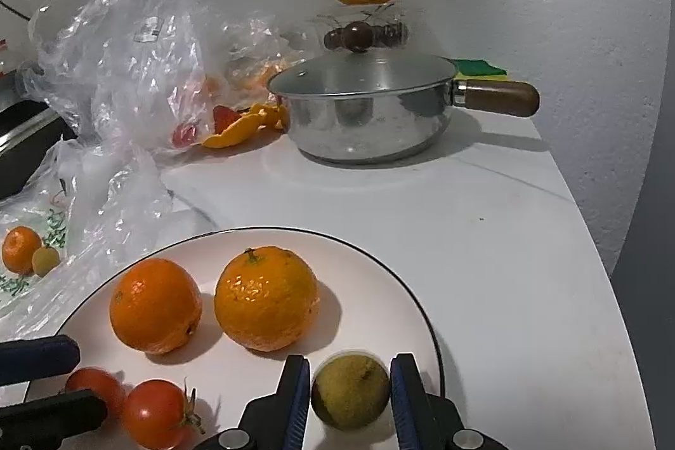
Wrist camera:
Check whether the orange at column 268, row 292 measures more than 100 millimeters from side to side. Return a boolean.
False
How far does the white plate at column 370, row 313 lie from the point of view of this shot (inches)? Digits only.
6.4
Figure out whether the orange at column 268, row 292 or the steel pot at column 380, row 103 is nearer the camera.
orange
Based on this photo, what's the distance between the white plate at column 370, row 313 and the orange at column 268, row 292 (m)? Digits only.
0.044
